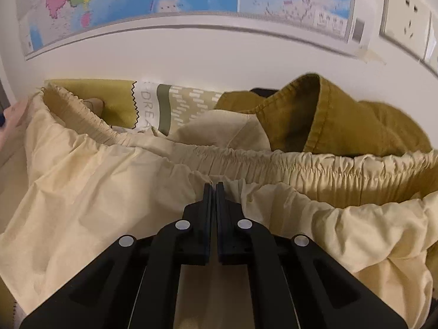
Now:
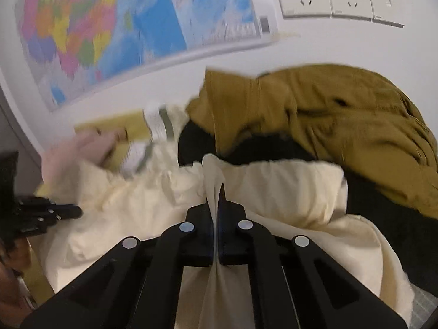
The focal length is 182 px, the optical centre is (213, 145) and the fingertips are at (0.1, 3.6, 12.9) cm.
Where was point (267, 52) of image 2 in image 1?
[346, 66]
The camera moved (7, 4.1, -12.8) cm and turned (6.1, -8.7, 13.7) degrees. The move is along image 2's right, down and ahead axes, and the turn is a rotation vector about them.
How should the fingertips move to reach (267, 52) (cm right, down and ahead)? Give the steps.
In image 1: (346, 66)
Lens distortion: too large to triangulate
Estimated depth: about 28.3 cm
Right of the camera: about 9.6 cm
Down from the camera: about -16.4 cm
From the fingertips = (right, down, depth) - fingertips = (9.6, -16.4, 28.3) - (0.1, 3.6, 12.9) = (9.5, -20.0, 15.4) cm
If I closed now, would that point be between the fingertips? no
